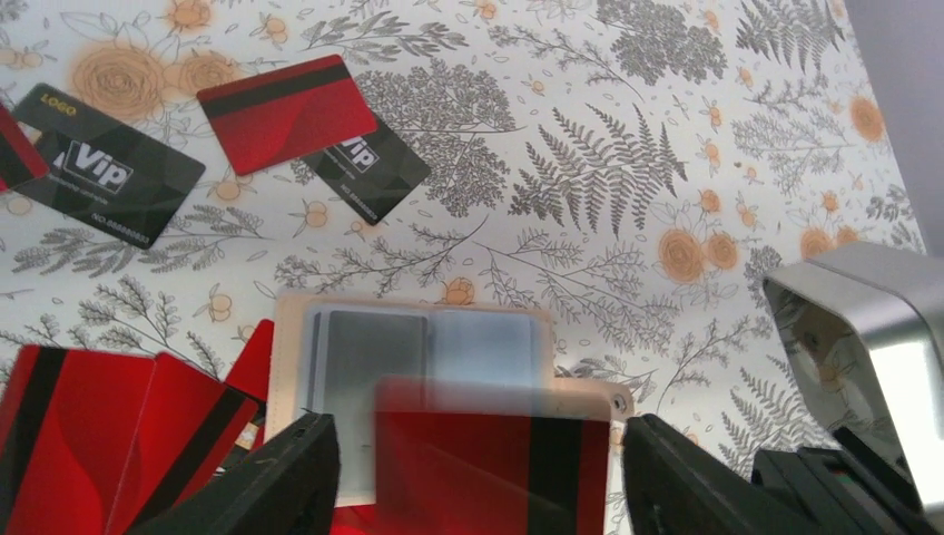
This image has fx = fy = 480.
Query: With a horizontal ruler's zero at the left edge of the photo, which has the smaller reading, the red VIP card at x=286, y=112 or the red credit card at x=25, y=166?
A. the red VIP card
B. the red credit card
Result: B
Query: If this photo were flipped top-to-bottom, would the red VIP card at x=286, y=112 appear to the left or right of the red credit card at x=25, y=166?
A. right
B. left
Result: A
